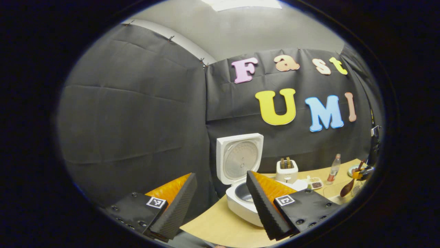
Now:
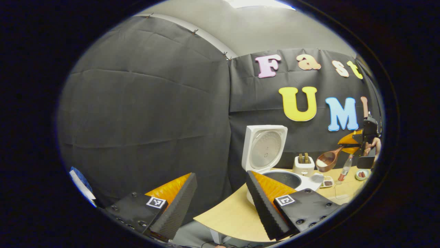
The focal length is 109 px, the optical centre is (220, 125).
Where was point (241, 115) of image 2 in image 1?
[218, 124]
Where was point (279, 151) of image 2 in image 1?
[257, 159]
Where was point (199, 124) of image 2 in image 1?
[174, 136]
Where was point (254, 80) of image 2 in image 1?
[230, 86]
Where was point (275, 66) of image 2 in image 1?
[252, 70]
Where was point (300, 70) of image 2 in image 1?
[278, 72]
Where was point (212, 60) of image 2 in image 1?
[188, 68]
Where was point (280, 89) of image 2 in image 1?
[257, 93]
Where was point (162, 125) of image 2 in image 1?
[136, 140]
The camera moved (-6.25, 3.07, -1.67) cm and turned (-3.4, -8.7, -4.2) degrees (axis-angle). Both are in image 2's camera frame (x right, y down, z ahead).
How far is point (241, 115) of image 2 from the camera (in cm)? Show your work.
Match in image 1: (218, 124)
Lens distortion: small
Without the rotation = (218, 124) rotated by (3.4, 8.7, 4.2) degrees = (235, 118)
Parallax in x = 235 − 241 = -6 px, too small to triangulate
Depth by eye ≈ 105.8 cm
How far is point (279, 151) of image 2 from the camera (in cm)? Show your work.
Match in image 1: (257, 159)
Lens distortion: too large to triangulate
Depth by eye ≈ 50.4 cm
